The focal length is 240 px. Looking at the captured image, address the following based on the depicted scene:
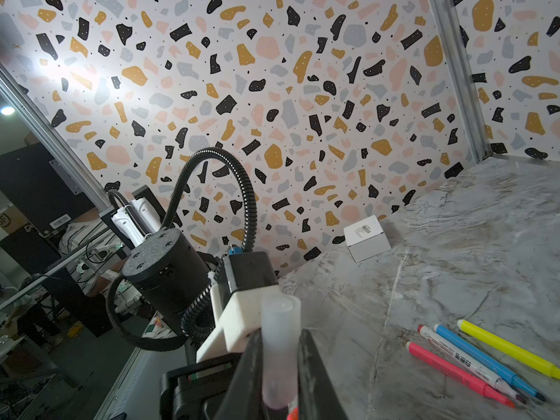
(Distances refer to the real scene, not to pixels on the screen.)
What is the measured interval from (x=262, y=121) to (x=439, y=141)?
20.56 inches

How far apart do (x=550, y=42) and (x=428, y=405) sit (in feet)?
2.065

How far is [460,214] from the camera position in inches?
21.07

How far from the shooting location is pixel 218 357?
173mm

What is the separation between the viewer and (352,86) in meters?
0.645

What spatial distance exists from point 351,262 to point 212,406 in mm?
510

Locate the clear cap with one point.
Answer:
[279,342]

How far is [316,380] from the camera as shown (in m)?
0.066

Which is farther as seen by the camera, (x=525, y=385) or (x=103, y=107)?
(x=103, y=107)

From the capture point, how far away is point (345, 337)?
444mm

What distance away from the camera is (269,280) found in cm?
14.3

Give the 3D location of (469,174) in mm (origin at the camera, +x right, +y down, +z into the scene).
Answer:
(510, -89, 631)

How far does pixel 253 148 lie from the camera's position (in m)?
0.684

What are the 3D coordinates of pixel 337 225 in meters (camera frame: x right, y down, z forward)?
(0.186, 0.047, 0.760)

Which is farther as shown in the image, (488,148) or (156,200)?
(488,148)

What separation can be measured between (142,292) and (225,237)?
21.72 inches

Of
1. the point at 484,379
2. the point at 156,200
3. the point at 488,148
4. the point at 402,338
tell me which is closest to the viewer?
the point at 484,379

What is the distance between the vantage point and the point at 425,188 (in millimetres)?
733
